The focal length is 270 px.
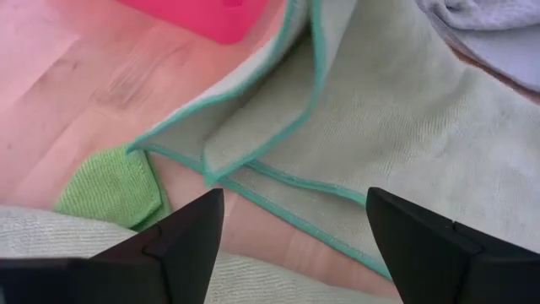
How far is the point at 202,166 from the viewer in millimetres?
193

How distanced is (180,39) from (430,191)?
248 millimetres

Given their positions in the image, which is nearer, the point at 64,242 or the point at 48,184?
the point at 64,242

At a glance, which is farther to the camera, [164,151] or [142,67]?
[142,67]

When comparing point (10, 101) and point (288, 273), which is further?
point (10, 101)

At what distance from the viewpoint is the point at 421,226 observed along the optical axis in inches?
2.91

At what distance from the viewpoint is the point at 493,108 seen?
24.5 centimetres

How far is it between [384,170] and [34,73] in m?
0.292

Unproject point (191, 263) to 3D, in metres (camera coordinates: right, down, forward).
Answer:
(-0.022, 0.029, 0.074)

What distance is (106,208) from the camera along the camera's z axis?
16.9 cm

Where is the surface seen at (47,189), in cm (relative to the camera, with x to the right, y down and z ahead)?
(-15.5, 2.4, 18.7)

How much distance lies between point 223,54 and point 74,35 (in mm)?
130

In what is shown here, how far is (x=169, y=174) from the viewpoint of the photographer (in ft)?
0.653

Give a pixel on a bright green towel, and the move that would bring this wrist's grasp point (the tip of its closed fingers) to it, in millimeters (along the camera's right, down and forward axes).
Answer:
(110, 186), offset (-115, 2, 66)

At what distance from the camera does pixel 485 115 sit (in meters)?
0.242

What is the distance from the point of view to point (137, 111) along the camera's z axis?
0.216 meters

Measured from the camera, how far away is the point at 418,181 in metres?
0.214

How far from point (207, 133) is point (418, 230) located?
0.141 m
